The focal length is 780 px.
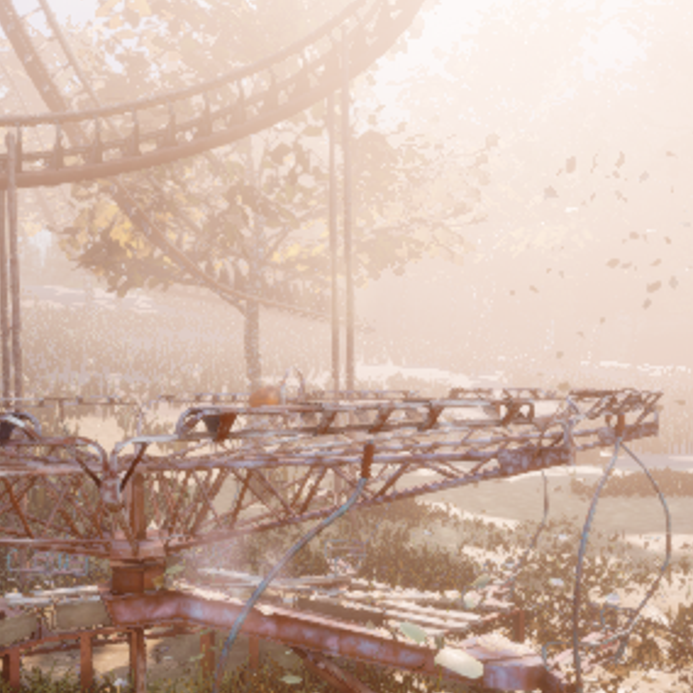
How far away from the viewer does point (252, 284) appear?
3126cm

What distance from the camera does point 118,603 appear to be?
7.57m

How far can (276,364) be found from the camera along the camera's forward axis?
55043mm

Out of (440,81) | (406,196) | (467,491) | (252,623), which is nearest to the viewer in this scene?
(252,623)

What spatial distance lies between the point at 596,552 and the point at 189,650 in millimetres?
9832

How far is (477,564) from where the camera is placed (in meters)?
15.4

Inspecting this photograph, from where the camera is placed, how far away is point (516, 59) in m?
59.3

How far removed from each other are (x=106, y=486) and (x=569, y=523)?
61.5 ft

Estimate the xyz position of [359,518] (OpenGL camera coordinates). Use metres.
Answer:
(0.27, -4.24, -18.61)

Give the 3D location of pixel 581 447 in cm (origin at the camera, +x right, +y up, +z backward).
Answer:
(199, -91, -680)

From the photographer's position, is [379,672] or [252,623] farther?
[379,672]

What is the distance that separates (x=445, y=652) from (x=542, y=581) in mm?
9187

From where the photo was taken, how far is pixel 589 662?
757 cm

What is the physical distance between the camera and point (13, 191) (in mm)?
15888

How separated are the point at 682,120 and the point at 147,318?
164 feet

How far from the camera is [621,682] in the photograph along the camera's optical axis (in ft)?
33.8

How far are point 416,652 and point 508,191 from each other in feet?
155

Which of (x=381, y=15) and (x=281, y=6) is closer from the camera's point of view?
(x=381, y=15)

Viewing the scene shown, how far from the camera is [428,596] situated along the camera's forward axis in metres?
12.1

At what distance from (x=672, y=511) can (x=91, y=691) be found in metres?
16.4

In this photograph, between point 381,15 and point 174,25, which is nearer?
point 381,15

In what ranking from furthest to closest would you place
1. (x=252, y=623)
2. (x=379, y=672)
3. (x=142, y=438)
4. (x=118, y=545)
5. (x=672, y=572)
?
(x=672, y=572) > (x=379, y=672) > (x=252, y=623) > (x=118, y=545) > (x=142, y=438)

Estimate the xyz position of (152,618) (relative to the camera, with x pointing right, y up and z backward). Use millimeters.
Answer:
(-2016, -2834, -7707)
